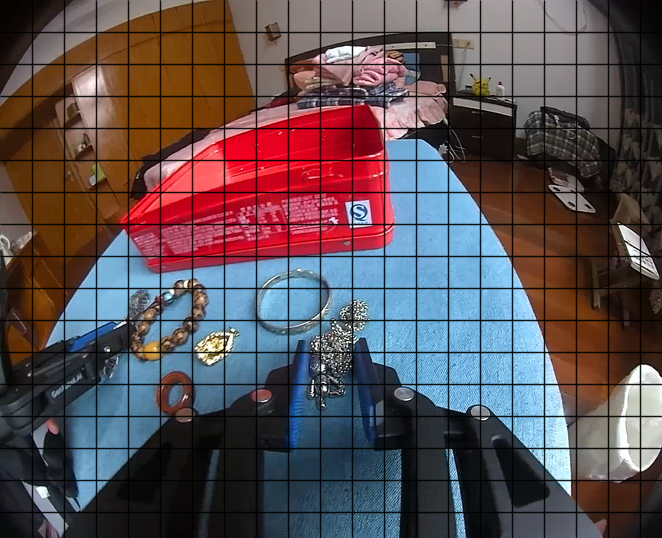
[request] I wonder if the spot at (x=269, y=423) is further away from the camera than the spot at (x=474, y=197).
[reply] No
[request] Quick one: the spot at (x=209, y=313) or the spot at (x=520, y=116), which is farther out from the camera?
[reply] The spot at (x=520, y=116)
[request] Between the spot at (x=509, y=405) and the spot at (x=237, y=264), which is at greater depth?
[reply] The spot at (x=237, y=264)
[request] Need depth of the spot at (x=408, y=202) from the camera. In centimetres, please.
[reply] 21.7 cm
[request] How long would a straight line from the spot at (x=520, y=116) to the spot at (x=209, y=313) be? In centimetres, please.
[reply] 232.2 cm
